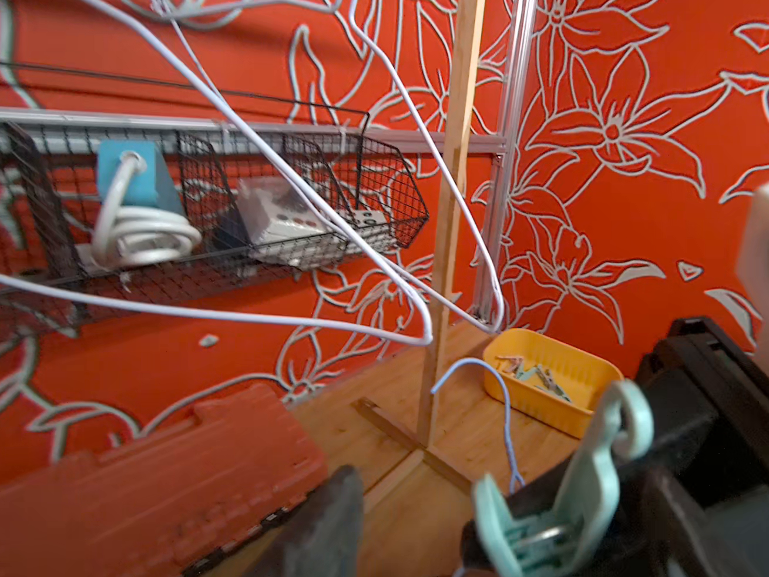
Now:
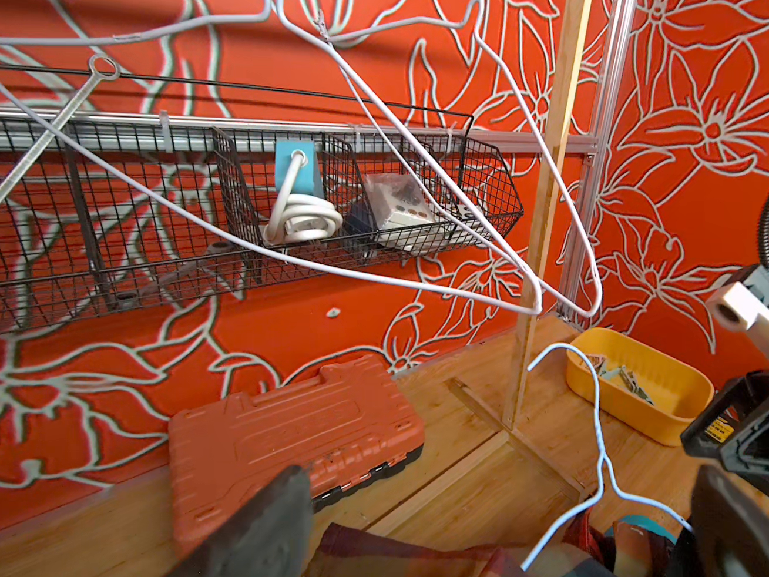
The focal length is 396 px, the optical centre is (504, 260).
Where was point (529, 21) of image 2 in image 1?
[427, 14]
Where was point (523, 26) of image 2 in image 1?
[421, 19]
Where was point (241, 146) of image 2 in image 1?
[55, 145]
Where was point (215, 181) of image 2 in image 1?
[17, 190]
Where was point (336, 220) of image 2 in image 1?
[192, 236]
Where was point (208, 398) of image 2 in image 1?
[30, 465]
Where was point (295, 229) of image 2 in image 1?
[133, 250]
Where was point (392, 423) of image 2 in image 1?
[288, 461]
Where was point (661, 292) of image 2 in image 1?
[573, 288]
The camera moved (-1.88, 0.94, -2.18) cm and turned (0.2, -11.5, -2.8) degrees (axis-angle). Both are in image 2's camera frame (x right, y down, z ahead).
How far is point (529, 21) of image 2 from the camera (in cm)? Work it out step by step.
Match in image 1: (427, 14)
Lens distortion: small, but non-square pixels can throw off triangulation
Depth by eye ≈ 67.3 cm
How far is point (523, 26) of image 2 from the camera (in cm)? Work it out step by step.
Match in image 1: (421, 19)
Lens distortion: small, but non-square pixels can throw off triangulation
Depth by eye ≈ 66.7 cm
